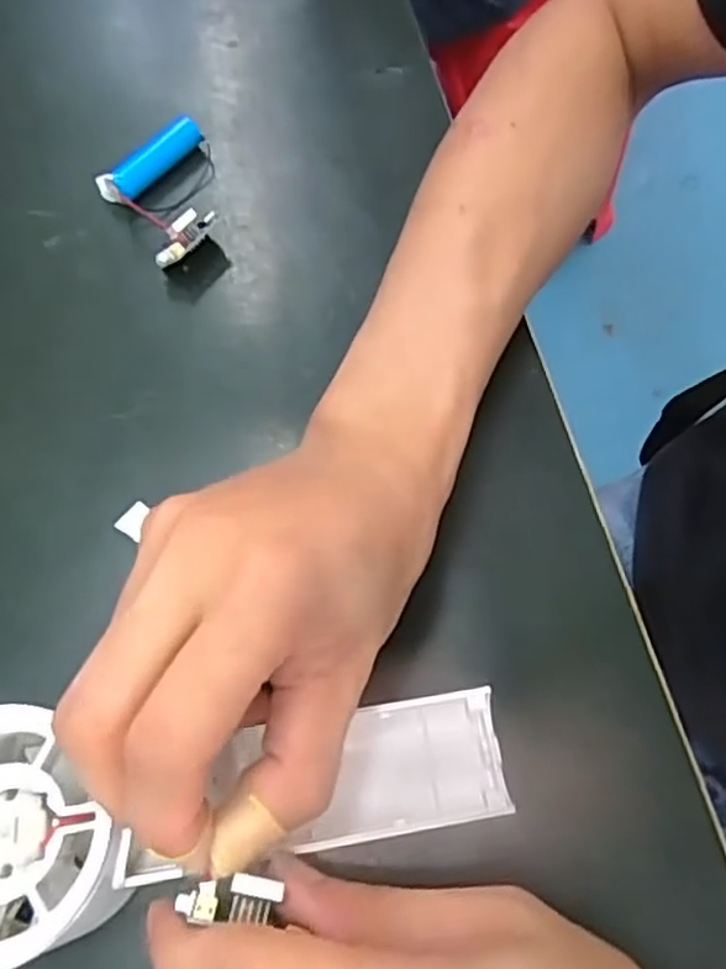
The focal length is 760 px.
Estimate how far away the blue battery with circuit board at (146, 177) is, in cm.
33.7
